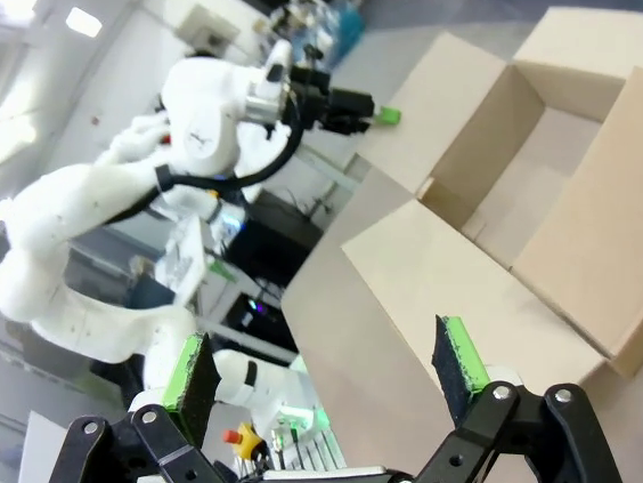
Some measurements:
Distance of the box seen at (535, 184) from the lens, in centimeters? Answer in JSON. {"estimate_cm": 52.0}
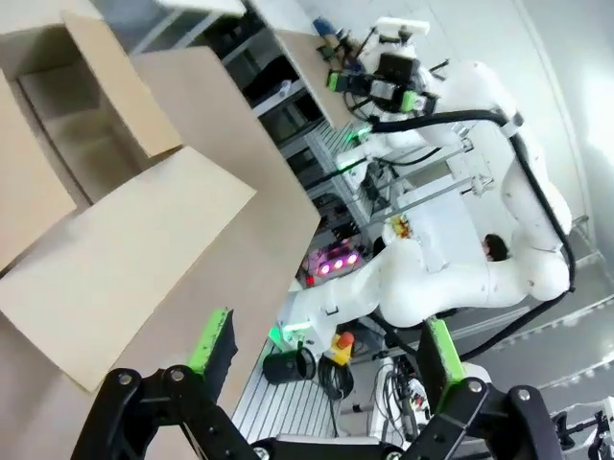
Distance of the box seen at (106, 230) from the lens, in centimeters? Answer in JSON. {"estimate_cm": 30.5}
